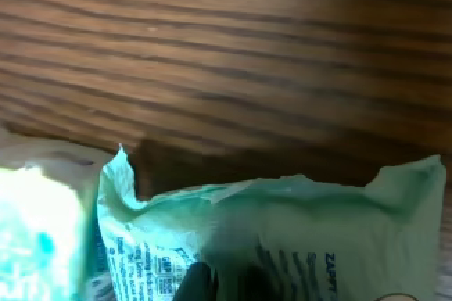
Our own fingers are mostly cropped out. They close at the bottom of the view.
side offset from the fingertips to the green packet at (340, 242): Right: 0.018 metres.
